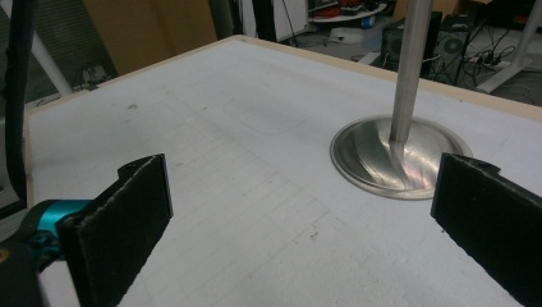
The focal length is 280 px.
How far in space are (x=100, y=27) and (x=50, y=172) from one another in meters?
1.693

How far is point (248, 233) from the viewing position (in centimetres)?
25.5

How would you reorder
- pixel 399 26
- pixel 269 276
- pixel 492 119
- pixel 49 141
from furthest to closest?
1. pixel 399 26
2. pixel 49 141
3. pixel 492 119
4. pixel 269 276

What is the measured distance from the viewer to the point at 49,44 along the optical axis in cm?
226.1

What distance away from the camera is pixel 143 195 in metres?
0.072

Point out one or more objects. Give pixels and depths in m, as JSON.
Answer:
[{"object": "mat", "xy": [243, 186], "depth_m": 0.306}]

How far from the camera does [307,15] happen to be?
2618mm

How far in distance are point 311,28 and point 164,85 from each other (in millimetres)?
2570

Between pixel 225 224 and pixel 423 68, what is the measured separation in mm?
1716

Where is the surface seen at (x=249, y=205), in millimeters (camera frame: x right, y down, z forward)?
(-21, 53, 282)

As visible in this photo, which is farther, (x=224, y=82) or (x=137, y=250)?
(x=224, y=82)

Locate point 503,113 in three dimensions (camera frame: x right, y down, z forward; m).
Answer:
(0.286, -0.049, 0.339)

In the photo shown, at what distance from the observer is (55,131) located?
19.31 inches

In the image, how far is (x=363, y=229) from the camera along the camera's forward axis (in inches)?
9.43

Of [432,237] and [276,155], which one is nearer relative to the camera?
[432,237]

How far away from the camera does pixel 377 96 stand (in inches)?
16.31

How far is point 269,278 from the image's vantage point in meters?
0.218

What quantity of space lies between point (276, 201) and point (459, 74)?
1838 mm
